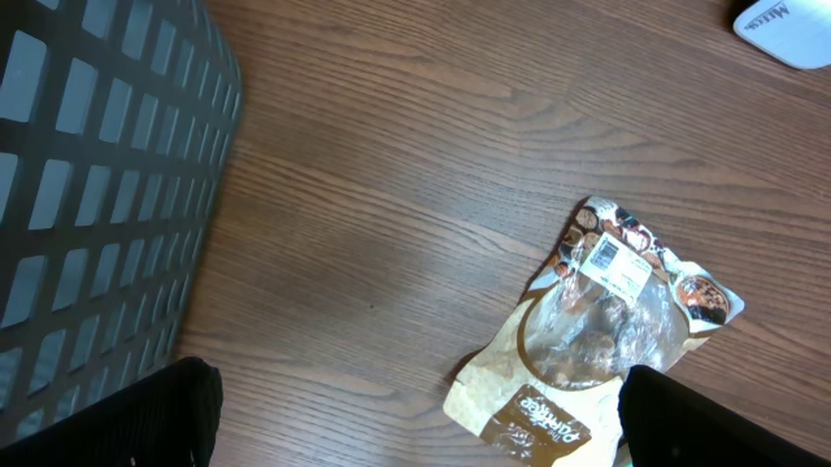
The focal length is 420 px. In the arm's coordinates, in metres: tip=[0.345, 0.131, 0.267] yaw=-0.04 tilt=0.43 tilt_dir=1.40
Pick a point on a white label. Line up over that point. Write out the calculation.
White label: at (616, 267)
Where the gripper would land: (398, 264)
Error right in the picture ~ 0.179 m
Error up in the picture ~ 0.000 m
Picture right, in the arm's axes = (cos(yaw), sin(yaw)) = (cos(-0.04), sin(-0.04)) = (0.999, -0.040)
Picture up, in the arm's axes = (-sin(yaw), cos(yaw)) = (0.040, 0.999)
Move = error right * picture right + error up * picture up = 0.179 * (0.999, -0.040) + 0.000 * (0.040, 0.999) = (0.179, -0.007) m
New position = tip + move = (0.345, 0.131) + (0.179, -0.007) = (0.524, 0.124) m
Distance to move = sqrt(0.179**2 + (-0.007)**2) = 0.179 m
Lined up before moving (within 0.02 m)? 0.179 >= 0.02, so no
